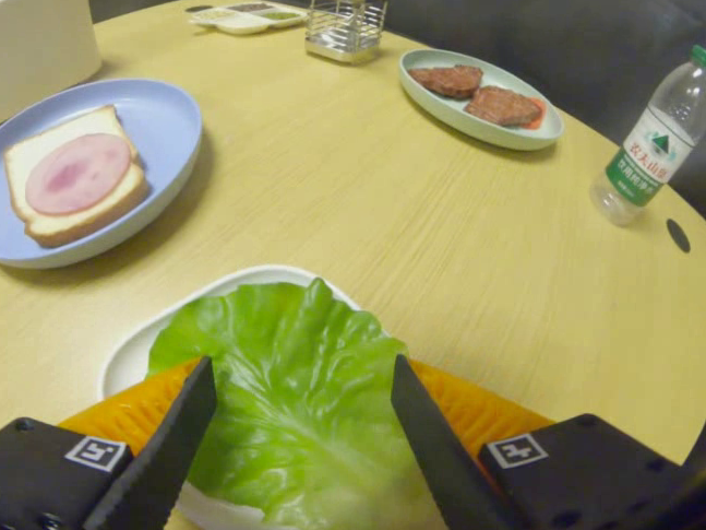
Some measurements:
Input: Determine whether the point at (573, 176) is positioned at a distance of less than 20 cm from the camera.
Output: no
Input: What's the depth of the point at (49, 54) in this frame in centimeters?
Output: 19.9 cm, roughly.
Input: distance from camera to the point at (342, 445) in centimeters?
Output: 12.9 cm from the camera.
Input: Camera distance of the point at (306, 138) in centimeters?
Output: Its depth is about 29.3 cm.
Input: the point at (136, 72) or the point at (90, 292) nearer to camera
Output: The point at (90, 292) is closer to the camera.
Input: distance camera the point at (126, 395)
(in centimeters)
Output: Roughly 10.1 cm.
